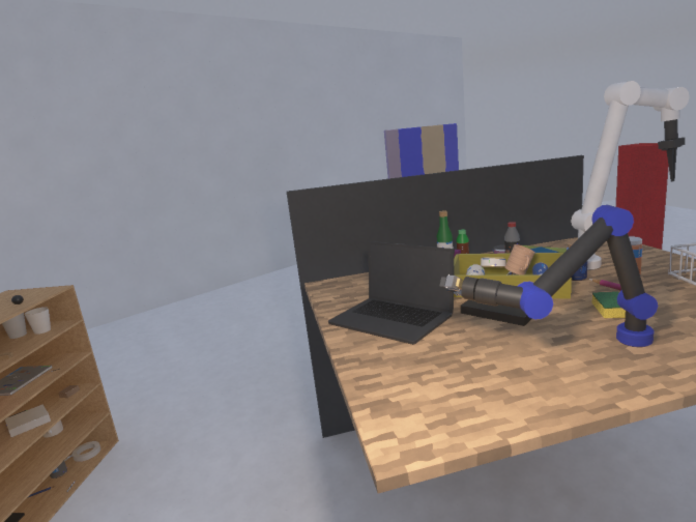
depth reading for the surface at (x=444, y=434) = 86 cm
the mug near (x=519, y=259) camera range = 149 cm
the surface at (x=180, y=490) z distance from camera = 200 cm
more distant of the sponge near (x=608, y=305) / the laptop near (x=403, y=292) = the laptop
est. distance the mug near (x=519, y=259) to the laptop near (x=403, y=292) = 40 cm
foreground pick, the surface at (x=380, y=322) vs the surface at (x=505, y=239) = the surface at (x=380, y=322)
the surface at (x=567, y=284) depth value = 138 cm
